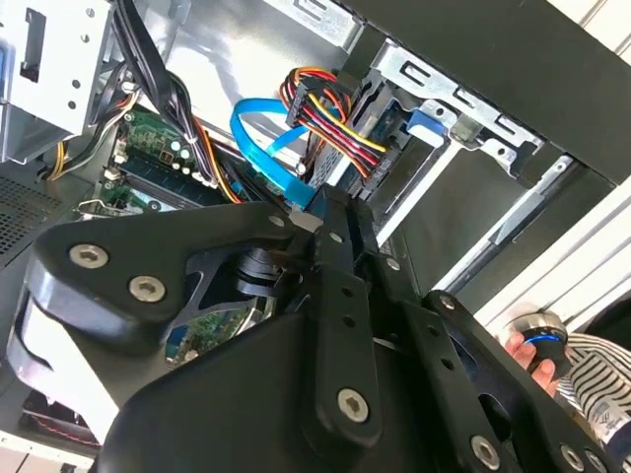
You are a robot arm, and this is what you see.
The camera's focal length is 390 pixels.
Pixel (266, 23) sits 30 cm from the camera.
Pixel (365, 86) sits 24 cm from the camera.
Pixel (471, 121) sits 18 cm from the camera.
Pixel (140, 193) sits 36 cm from the camera.
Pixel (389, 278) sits 12 cm from the camera.
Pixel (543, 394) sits 10 cm from the camera.
